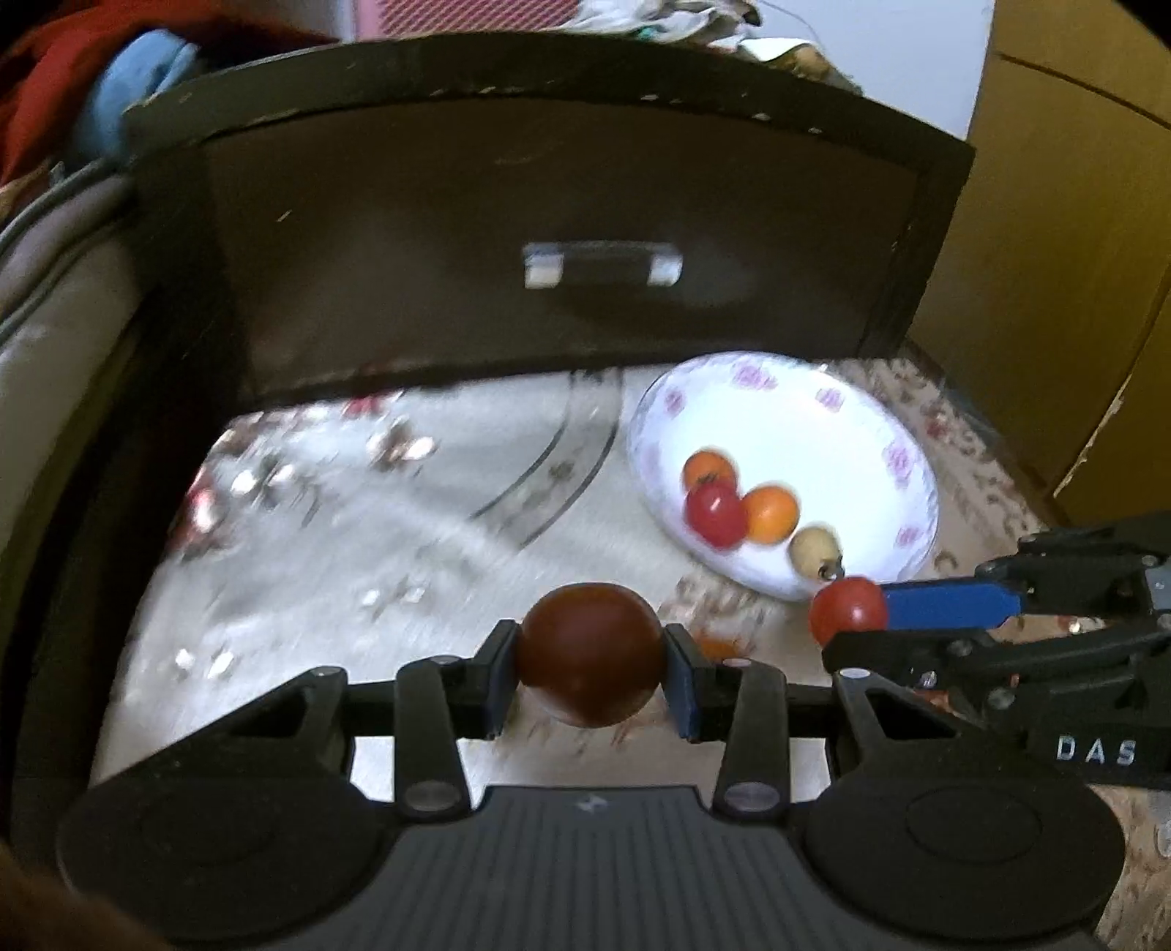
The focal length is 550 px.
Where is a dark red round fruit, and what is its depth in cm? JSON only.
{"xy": [588, 650], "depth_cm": 12.5}
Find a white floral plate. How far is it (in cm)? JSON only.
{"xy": [863, 440], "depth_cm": 31.5}
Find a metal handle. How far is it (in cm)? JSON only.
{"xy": [603, 264], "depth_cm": 28.6}
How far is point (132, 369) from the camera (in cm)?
24.6
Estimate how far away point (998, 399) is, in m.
0.684
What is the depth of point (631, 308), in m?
0.330
